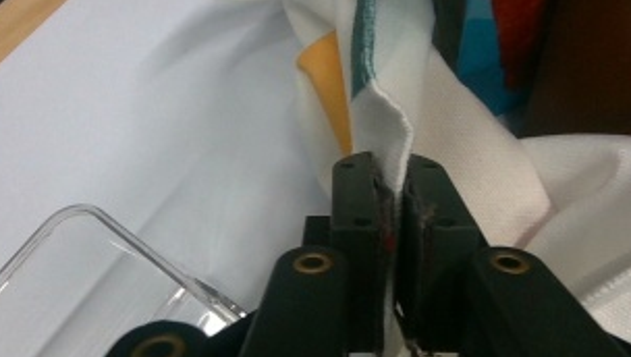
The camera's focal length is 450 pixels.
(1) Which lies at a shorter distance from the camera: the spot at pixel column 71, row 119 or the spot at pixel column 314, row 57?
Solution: the spot at pixel column 314, row 57
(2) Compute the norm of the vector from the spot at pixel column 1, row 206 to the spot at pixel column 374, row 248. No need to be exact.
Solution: approximately 22cm
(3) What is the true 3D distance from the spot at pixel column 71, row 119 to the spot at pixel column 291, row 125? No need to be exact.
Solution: approximately 12cm
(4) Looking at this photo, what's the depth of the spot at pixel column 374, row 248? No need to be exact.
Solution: approximately 8cm
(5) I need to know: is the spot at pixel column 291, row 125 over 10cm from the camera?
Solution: yes
